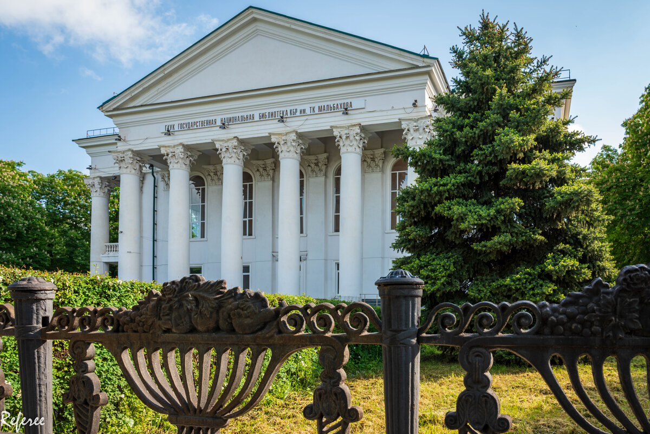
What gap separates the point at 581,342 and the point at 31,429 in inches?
124

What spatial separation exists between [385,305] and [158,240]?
28.5 meters

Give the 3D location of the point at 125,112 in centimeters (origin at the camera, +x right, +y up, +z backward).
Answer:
(-1009, 527, -2641)

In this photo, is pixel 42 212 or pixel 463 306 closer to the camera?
pixel 463 306

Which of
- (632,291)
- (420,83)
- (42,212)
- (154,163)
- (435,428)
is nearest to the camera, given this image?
(632,291)

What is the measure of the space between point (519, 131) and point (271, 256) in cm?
1651

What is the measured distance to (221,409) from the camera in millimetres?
2939

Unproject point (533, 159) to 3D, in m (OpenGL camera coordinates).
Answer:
(5.17, 1.44, -12.95)

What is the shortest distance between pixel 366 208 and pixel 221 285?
22993mm

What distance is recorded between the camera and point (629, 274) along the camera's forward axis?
2213 millimetres

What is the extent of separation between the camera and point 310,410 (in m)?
2.60

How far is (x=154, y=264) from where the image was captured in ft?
93.9

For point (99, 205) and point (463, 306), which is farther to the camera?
point (99, 205)

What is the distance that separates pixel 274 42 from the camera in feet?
82.6

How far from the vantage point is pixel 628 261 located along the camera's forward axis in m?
26.0

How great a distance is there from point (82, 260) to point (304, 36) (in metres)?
23.9

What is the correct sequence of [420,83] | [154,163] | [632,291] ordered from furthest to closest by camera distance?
[154,163] > [420,83] > [632,291]

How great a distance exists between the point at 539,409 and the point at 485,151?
22.9 ft

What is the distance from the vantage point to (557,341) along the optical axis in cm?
230

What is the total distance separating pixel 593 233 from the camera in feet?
41.8

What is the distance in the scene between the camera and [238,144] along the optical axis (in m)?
24.4

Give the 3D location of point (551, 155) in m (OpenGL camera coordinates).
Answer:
(5.78, 1.58, -13.30)

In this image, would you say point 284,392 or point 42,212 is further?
point 42,212
